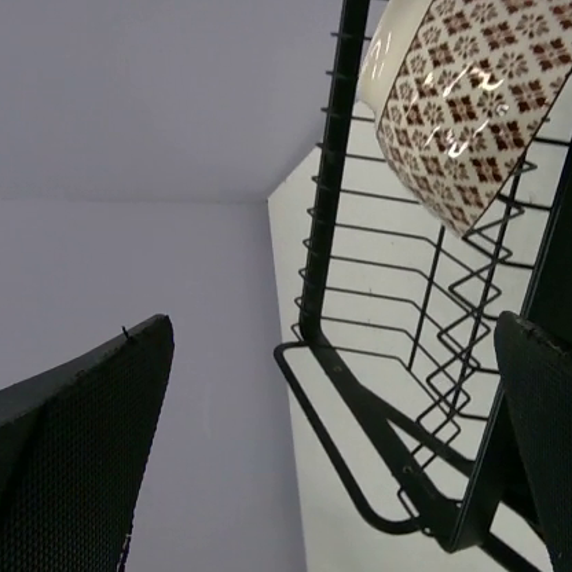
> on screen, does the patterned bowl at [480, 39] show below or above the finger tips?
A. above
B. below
A. above
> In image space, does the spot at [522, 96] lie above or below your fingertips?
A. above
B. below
A. above
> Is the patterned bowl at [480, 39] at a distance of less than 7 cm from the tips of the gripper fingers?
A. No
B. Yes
A. No
